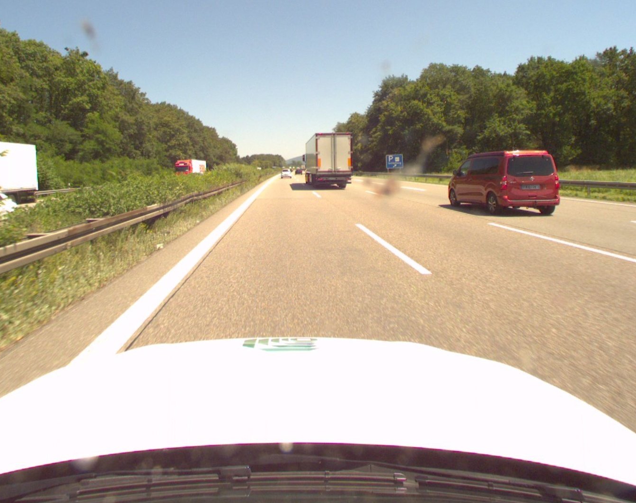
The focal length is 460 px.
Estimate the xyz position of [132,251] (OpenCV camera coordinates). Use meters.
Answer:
(-3.28, 0.00, 7.95)

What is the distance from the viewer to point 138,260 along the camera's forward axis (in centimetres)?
782

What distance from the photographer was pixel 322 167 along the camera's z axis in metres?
31.2

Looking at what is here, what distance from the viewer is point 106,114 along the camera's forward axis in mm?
65681

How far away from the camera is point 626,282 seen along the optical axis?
6.37m

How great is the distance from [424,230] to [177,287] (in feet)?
22.6

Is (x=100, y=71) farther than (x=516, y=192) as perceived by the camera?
Yes

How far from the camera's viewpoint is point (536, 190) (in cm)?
1342

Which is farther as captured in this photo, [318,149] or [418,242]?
[318,149]

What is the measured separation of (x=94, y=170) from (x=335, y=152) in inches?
1805

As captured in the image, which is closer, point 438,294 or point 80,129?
point 438,294

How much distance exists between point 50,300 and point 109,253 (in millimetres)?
2937

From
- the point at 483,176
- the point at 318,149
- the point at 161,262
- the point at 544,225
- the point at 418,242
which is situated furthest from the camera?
the point at 318,149

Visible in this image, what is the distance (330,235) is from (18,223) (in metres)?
6.59

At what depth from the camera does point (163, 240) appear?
955 cm

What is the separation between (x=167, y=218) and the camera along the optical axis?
11510 mm

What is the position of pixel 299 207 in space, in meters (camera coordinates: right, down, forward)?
(-0.77, -1.72, 17.92)

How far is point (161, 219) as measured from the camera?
11.5m

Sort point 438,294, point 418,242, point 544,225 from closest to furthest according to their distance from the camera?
point 438,294, point 418,242, point 544,225

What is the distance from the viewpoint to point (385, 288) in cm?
602

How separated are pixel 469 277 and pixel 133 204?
7.10 metres

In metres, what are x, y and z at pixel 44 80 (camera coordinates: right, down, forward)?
(-42.53, -25.77, 64.11)

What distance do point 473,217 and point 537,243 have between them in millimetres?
4960
